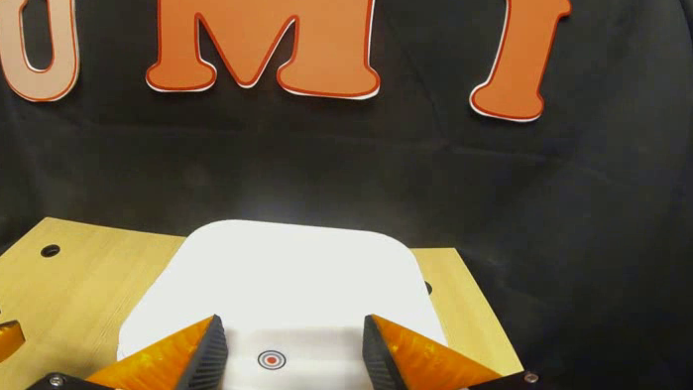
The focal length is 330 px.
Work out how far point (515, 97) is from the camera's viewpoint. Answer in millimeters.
443 mm
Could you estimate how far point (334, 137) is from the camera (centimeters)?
47.6 cm
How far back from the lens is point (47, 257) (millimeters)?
449 mm
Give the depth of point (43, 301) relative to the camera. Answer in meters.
0.353 m
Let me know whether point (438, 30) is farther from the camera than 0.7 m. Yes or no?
no
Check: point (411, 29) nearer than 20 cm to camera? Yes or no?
no
